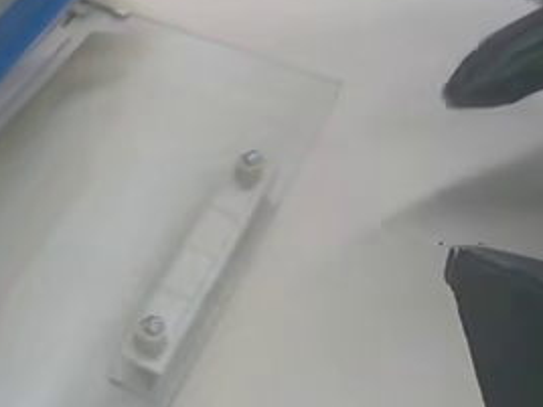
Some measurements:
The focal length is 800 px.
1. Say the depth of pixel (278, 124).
39.3 centimetres
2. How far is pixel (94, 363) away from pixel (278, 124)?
15.6 centimetres
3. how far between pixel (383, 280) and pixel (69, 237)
13.0 centimetres
